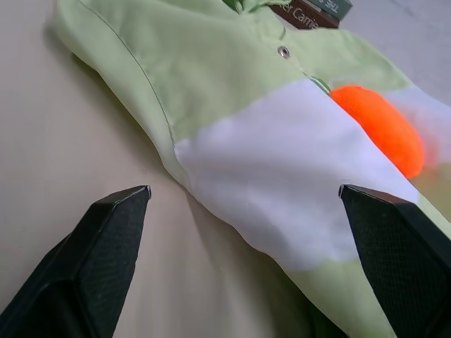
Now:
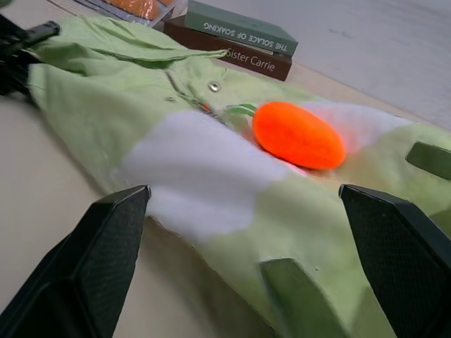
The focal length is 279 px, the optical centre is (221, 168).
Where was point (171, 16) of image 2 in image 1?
out of view
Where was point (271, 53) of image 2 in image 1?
[319, 10]
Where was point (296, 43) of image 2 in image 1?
[350, 5]
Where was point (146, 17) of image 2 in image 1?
out of view
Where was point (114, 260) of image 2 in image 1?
on the gripper
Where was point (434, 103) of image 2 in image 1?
out of view
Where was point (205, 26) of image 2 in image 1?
out of view
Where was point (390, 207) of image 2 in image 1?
on the gripper
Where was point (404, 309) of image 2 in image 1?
on the gripper
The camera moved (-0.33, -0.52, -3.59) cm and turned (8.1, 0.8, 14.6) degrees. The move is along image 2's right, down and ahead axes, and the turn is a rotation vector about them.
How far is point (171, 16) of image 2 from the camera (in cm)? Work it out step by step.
Same point in image 1: out of view, so can't triangulate
Depth by eye: about 56.9 cm
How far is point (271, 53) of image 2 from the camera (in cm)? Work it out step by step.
Same point in image 1: (319, 10)
Lens distortion: small
With the camera's turn undone = (319, 10) rotated by (-8.1, -0.8, -14.6) degrees = (273, 42)
Shift in y = 42 - 53 = -11 px
Pixels from centre = 42 - 168 = -126 px
Depth = (focal length * move down - pixels from centre * move ahead) / shift = (279 * (-0.52) - (-126) * (-3.59)) / (-11) = (-145.08 - 452.34) / (-11) = -597.42 / (-11) = 54.3 cm
